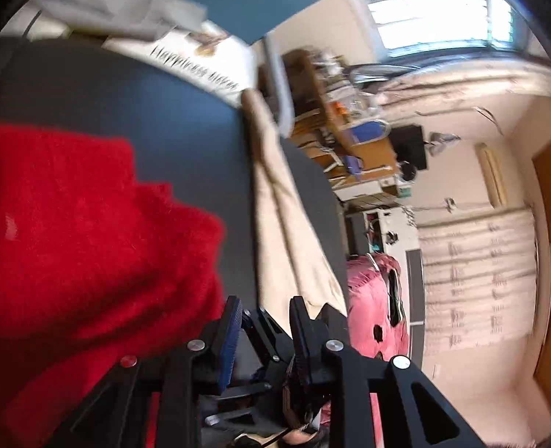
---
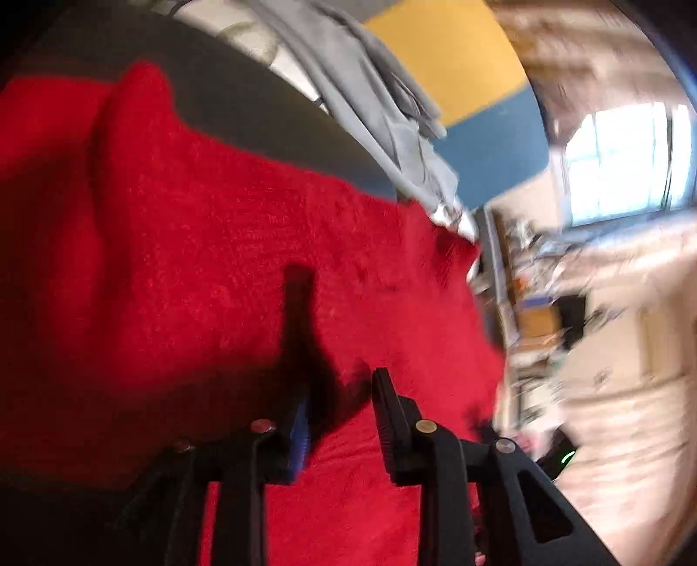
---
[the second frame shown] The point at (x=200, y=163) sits 0.10 m from the camera.
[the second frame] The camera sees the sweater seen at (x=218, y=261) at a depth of 0.10 m.
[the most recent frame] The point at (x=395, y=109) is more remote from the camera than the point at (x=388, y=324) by 0.30 m.
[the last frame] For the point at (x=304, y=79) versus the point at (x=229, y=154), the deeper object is the point at (x=304, y=79).
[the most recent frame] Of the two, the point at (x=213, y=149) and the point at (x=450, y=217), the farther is the point at (x=450, y=217).
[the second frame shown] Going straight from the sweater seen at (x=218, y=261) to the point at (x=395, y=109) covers 0.58 m.
